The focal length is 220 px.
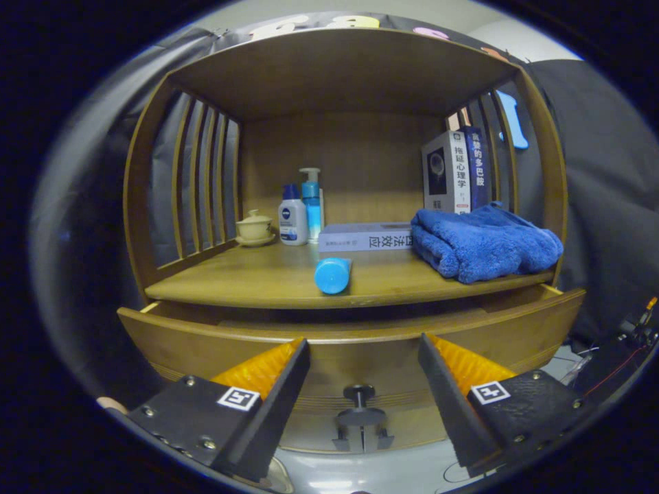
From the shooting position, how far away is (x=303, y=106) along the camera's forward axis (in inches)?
17.23

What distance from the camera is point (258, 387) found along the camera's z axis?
0.082m

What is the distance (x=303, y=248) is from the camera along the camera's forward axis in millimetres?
435

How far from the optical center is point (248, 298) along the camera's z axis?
0.697ft

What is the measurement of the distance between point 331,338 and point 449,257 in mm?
148

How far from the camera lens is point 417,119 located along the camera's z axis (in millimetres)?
476

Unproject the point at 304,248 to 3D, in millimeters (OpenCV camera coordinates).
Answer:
(-48, 3, 426)

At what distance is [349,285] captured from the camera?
22.6 centimetres

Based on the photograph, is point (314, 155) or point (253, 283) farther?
point (314, 155)

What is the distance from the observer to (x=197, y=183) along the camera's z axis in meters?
0.340

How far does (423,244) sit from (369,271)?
8.1 centimetres

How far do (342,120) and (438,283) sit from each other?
511 millimetres

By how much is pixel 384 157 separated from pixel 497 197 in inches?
11.80

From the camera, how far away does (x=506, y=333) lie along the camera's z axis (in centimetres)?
13.5

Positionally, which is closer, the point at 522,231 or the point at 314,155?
the point at 522,231

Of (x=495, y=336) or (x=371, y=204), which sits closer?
(x=495, y=336)

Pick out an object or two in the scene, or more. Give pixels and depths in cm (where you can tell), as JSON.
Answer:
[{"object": "dark knob", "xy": [358, 394]}, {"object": "folded blue towel", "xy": [484, 243], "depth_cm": 18.5}, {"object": "blue tube", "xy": [333, 276], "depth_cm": 19.9}, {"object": "small lidded cup", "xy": [255, 226], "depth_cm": 46.1}, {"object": "white bottle", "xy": [292, 217], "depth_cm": 44.9}, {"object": "blue pump bottle", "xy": [311, 198], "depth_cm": 46.3}]

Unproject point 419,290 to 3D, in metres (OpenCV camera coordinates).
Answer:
(0.085, 0.047, 0.197)
